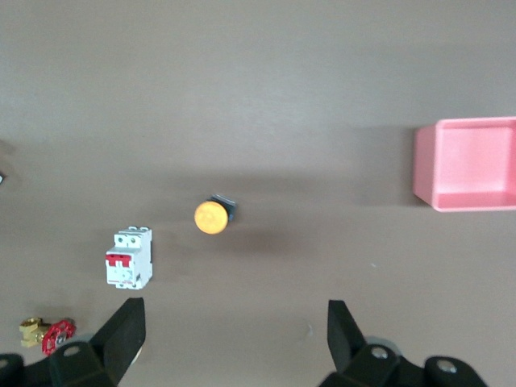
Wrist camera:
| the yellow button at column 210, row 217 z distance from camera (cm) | 37.0 |
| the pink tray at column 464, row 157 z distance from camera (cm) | 42.9 |
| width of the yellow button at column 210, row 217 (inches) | 1.6 |
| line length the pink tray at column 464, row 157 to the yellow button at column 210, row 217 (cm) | 35.6 |
